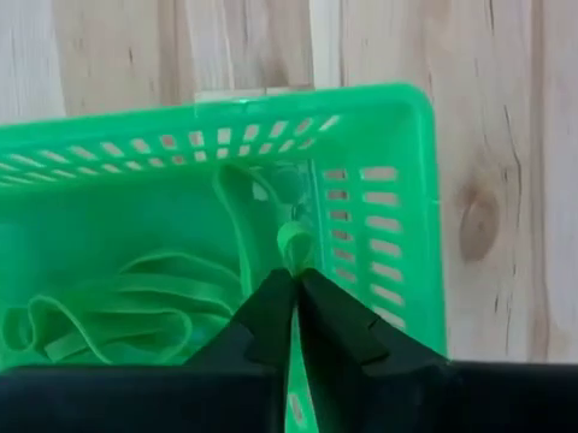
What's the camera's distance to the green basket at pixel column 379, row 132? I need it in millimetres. 104 millimeters
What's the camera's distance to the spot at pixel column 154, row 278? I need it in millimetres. 133 millimeters
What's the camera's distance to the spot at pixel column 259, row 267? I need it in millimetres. 142 millimeters
